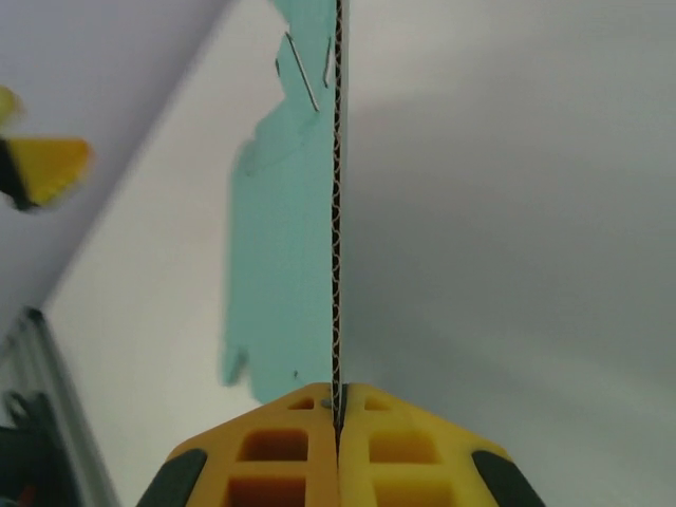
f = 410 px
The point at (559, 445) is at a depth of 19.4 cm.
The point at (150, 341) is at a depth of 44.4 cm.
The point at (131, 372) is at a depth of 44.3 cm.
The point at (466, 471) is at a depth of 5.9 cm.
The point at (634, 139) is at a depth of 22.7 cm.
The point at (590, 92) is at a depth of 25.3 cm.
